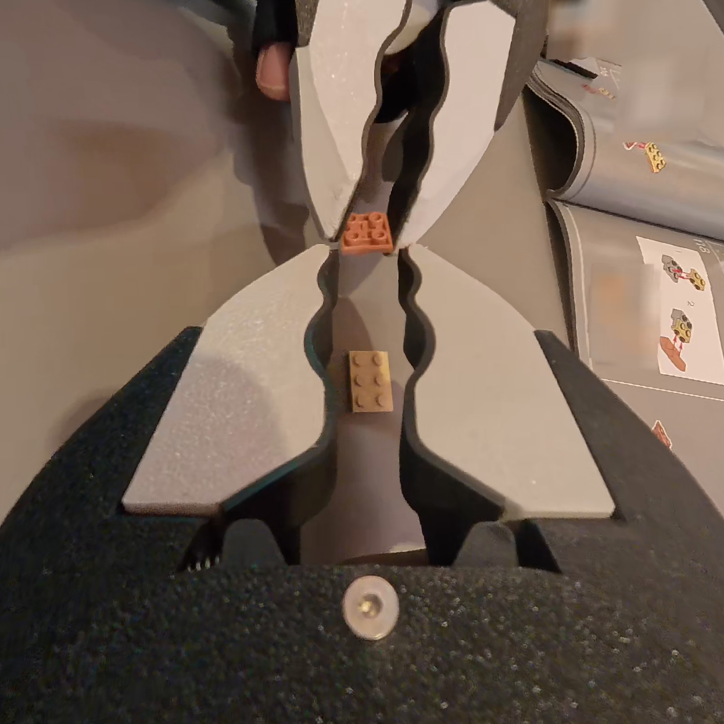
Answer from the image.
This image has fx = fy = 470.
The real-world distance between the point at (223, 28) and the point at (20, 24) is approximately 4 inches.
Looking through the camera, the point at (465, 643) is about 2 inches away.
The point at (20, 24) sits 8 inches from the camera.
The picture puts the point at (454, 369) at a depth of 3 inches.
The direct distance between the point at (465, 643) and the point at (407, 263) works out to 3 inches.
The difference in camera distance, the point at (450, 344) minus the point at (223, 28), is -5 inches.
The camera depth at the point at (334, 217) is 5 inches.
